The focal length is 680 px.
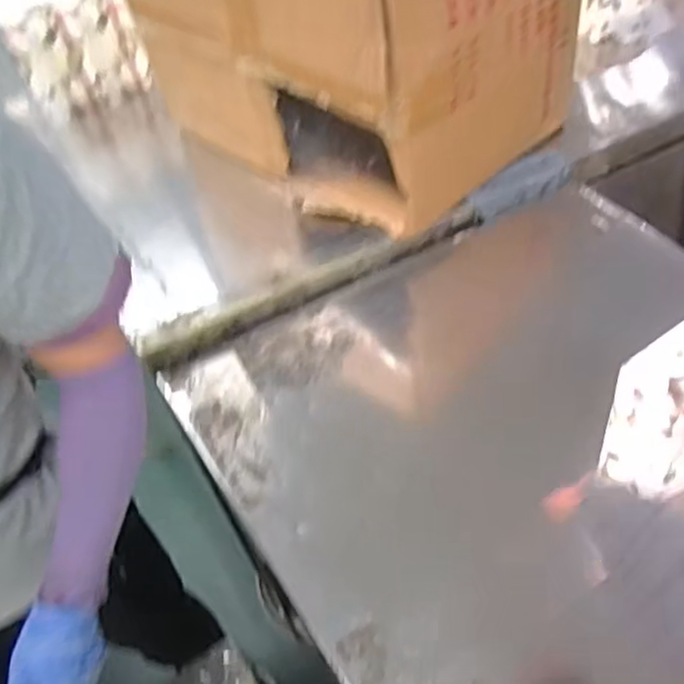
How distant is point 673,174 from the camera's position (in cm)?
131.0

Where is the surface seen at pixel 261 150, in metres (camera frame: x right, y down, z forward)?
(-0.111, -0.282, 1.106)

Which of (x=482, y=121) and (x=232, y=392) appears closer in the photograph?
(x=232, y=392)

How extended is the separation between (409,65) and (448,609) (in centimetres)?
60.7

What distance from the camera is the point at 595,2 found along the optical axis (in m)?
1.32

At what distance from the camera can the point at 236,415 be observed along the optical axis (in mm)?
843

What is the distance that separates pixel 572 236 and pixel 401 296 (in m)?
0.28

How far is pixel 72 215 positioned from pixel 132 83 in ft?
2.87

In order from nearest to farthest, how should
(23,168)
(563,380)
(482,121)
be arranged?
(23,168), (482,121), (563,380)

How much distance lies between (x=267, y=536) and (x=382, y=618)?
0.16 metres

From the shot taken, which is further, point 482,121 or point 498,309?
point 498,309

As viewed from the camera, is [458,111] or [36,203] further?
[458,111]

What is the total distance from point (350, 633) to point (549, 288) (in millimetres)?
662

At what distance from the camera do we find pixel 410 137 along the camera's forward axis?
88.0 centimetres

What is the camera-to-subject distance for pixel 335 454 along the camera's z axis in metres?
0.78

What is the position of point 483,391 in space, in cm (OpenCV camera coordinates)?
(24.6, 8.6, 114.4)

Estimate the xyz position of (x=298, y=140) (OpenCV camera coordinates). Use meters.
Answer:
(-0.056, -0.303, 1.121)

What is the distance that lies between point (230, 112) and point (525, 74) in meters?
0.44

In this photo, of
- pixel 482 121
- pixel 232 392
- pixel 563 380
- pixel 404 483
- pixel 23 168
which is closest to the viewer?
pixel 23 168

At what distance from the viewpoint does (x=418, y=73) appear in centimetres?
83.7

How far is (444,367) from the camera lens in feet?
3.78

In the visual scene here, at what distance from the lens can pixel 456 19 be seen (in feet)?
2.80

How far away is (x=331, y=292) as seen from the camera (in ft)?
3.25
